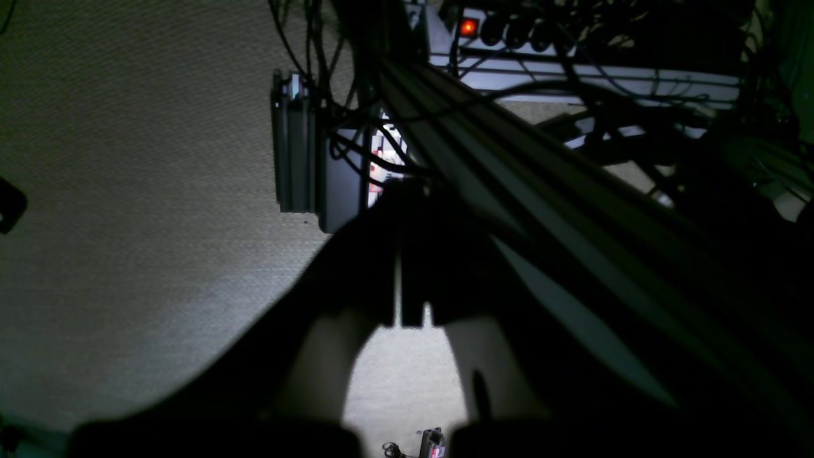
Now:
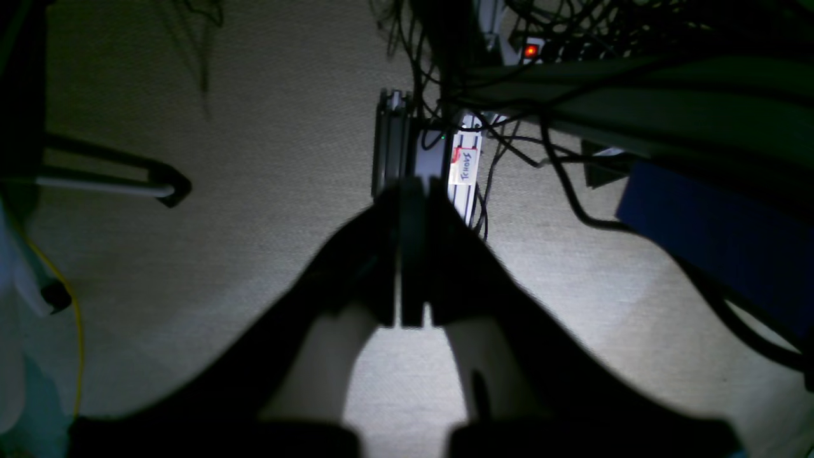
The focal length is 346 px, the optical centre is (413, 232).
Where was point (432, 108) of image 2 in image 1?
[344, 97]
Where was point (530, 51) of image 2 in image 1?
[468, 28]
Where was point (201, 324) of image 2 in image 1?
[82, 349]
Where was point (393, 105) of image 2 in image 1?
[292, 93]
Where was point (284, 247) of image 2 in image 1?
[171, 263]
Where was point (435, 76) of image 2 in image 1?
[346, 54]
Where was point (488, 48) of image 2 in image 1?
[412, 25]
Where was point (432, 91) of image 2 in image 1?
[344, 74]
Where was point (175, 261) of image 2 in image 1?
[25, 287]
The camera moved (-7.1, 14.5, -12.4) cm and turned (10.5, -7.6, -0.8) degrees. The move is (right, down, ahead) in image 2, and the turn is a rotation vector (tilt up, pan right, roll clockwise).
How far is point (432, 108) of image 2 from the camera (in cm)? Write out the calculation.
Same point in image 1: (344, 97)
Lens distortion: small
With the camera's turn undone = (344, 97) rotated by (-10.5, 7.6, 0.8) degrees = (394, 167)
Shift in y = 167 − 108 = 59 px
Pixels from centre = 167 − 232 = -65 px
Depth = (focal length × move down − pixels from centre × move ahead) ÷ shift = (346 × 14.5 − (-65) × (-12.4)) ÷ 59 = (5017 − 806) ÷ 59 = 4211 ÷ 59 = 71.4 cm
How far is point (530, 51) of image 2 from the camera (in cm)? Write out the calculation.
Same point in image 1: (468, 28)
Lens distortion: small
With the camera's turn undone = (468, 28) rotated by (-10.5, 7.6, 0.8) degrees = (512, 102)
Shift in y = 102 − 51 = 51 px
Pixels from centre = 102 − 232 = -130 px
Depth = (focal length × move down − pixels from centre × move ahead) ÷ shift = (346 × 14.5 − (-130) × (-12.4)) ÷ 51 = (5017 − 1612) ÷ 51 = 3405 ÷ 51 = 66.8 cm
